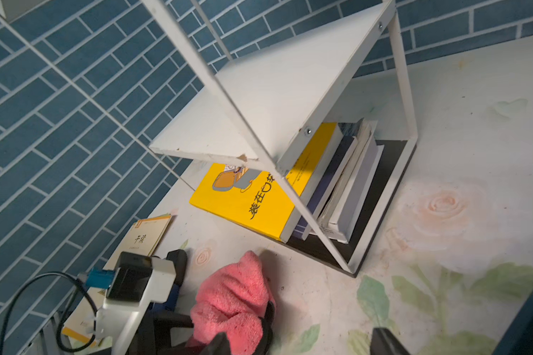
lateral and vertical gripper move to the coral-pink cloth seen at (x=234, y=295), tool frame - left by 72 mm; down by 124 mm
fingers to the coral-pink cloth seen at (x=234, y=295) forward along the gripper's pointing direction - 139 mm
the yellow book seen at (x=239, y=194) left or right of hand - left
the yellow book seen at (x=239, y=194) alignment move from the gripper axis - left by 77 mm; down by 44 mm
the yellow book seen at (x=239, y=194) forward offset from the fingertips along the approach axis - 224 mm
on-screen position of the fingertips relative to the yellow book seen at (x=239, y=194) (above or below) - below
